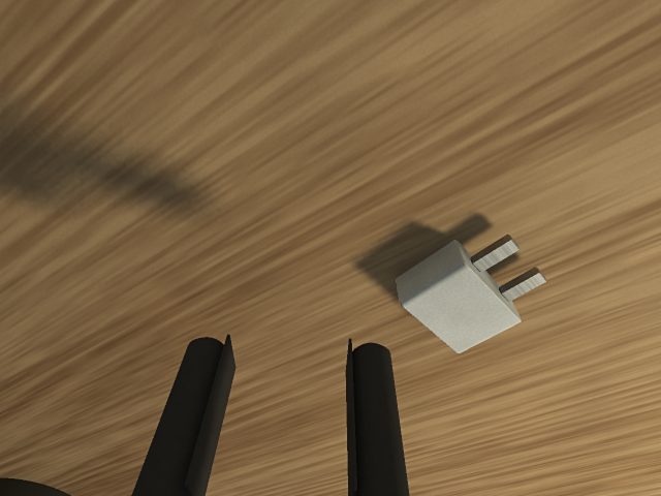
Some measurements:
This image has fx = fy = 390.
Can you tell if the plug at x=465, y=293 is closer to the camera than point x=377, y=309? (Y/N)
Y

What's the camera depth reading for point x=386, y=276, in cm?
17.4 centimeters

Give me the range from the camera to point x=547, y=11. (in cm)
11.4 centimeters

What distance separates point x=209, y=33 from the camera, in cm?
12.0 centimeters

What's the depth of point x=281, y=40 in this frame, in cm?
12.0 centimeters

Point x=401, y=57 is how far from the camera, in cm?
12.2 centimeters

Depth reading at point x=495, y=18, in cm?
11.5 centimeters

